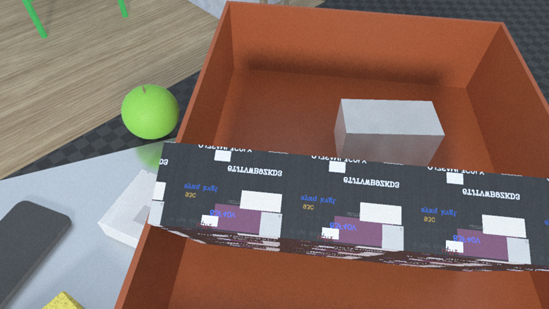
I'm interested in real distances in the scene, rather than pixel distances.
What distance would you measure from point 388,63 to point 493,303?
14.47 inches

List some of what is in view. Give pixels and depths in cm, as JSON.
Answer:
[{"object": "block", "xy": [388, 131], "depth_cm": 45.8}, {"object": "box", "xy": [353, 209], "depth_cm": 24.6}]

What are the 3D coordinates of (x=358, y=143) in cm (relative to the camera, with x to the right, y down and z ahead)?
(10.7, -1.4, 46.9)

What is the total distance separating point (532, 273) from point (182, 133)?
41.0cm

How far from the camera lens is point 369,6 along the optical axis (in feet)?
2.558

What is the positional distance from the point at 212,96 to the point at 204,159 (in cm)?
24.9

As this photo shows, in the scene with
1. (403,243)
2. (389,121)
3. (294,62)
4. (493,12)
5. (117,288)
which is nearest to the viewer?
(403,243)

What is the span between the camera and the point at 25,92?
1.479 meters

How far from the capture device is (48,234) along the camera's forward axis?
1.378 ft

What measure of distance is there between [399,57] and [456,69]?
0.094 metres

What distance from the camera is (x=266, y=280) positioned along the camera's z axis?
399 millimetres

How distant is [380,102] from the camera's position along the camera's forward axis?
1.615ft

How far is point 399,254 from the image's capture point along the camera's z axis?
0.896 ft

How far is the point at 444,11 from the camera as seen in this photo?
0.775 metres

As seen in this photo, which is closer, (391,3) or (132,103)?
(132,103)

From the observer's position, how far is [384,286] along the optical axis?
0.399 metres

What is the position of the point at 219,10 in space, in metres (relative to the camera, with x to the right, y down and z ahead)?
(-0.273, -0.709, 1.814)

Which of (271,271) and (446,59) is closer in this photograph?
(271,271)
